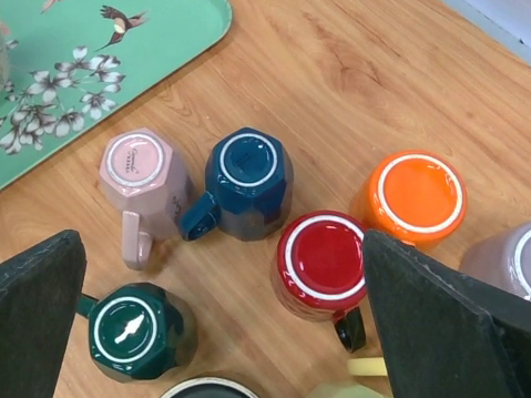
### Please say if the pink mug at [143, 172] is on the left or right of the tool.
left

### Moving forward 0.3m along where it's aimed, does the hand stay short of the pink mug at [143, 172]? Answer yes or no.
no

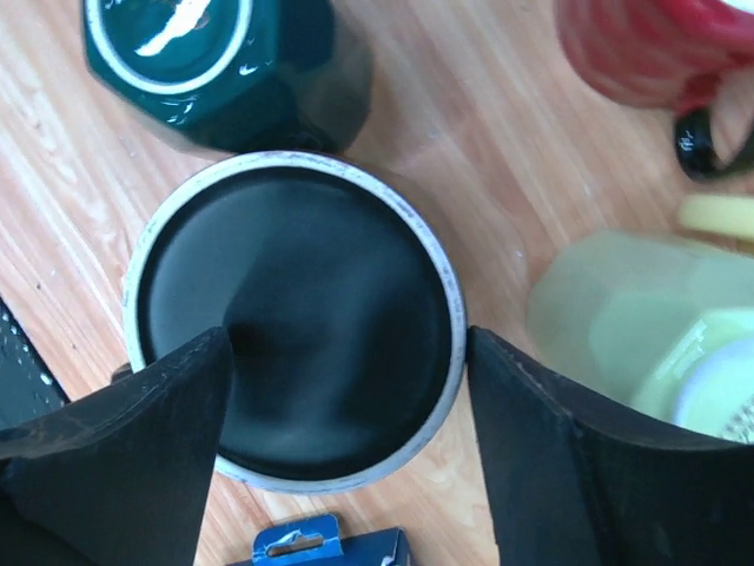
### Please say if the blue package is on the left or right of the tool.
left

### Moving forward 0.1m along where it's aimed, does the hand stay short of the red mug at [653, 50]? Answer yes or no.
no

